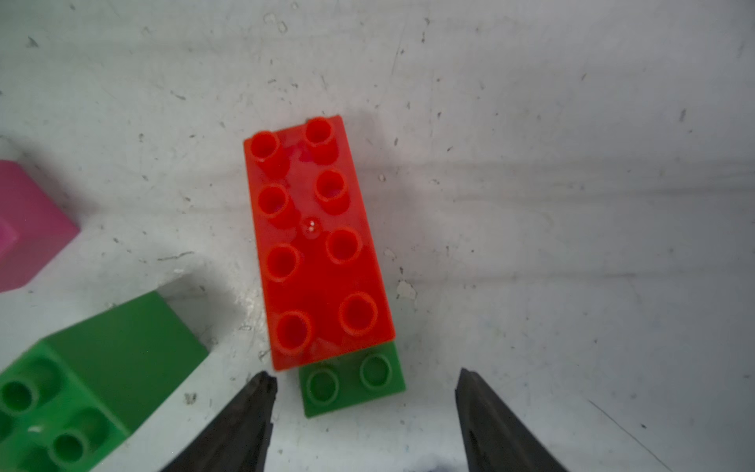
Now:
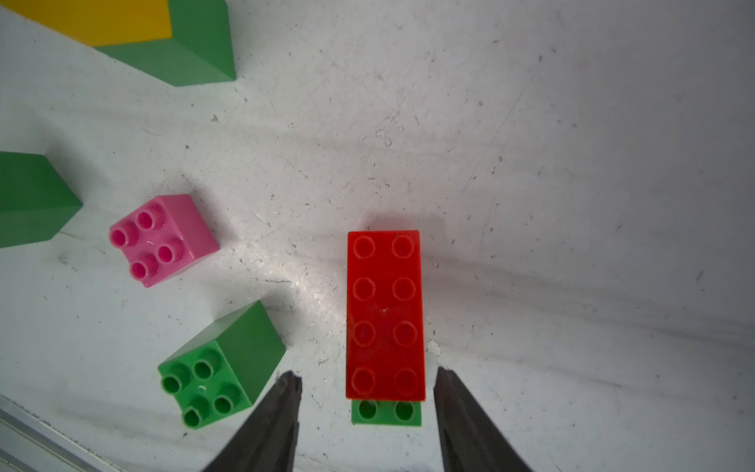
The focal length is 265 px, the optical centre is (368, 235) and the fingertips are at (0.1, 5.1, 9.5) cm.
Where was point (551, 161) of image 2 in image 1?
[488, 11]
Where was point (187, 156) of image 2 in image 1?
[3, 106]
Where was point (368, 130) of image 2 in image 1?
[252, 17]
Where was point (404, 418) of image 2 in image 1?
[378, 383]
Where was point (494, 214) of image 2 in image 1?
[437, 94]
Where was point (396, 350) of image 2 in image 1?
[333, 272]
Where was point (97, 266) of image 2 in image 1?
out of view
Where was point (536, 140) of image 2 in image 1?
out of view
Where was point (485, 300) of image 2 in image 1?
[454, 209]
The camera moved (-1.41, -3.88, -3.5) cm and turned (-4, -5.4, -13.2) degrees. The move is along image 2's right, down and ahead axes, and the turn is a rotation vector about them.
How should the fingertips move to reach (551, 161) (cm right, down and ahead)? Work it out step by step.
Match in image 1: (488, 11)
Lens distortion: small
With the camera's turn undone = (488, 11) rotated by (4, 5.4, 13.2) degrees = (586, 4)
Parallax in y = 4 - 161 = -157 px
Pixels from centre = 4 - 235 = -231 px
Depth = (focal length × move down - pixels from centre × move ahead) / parallax = (265 × (-3.88) - (-231) × (-3.5)) / (-157) = (-1028.2 - 808.5) / (-157) = -1836.7 / (-157) = 11.7 cm
Right of the camera ≈ 8.2 cm
Down from the camera ≈ -3.1 cm
From the fingertips = (right, down, depth) - fingertips = (8.2, -3.1, 11.7) - (0.1, 5.1, 9.5) = (8.1, -8.2, 2.2) cm
If I closed now, would that point be between the fingertips? no
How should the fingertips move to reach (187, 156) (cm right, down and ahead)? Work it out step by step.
Match in image 1: (3, 106)
Lens distortion: small
With the camera's turn undone = (3, 106) rotated by (4, 5.4, 13.2) degrees = (90, 25)
Parallax in y = 25 - 156 = -131 px
Pixels from centre = 25 - 235 = -210 px
Depth = (focal length × move down - pixels from centre × move ahead) / parallax = (265 × (-3.88) - (-210) × (-3.5)) / (-131) = (-1028.2 - 735) / (-131) = -1763.2 / (-131) = 13.5 cm
Right of the camera ≈ -9.3 cm
Down from the camera ≈ -3.8 cm
From the fingertips = (right, down, depth) - fingertips = (-9.3, -3.8, 13.5) - (0.1, 5.1, 9.5) = (-9.4, -8.9, 4.0) cm
If I closed now, would that point be between the fingertips? no
